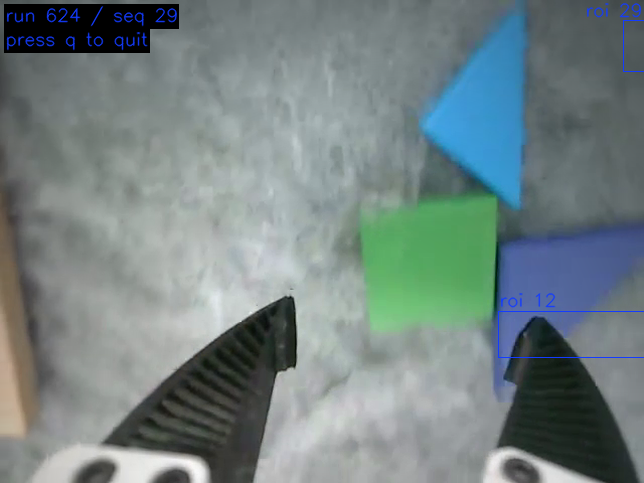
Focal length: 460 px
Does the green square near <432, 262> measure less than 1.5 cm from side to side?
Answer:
No
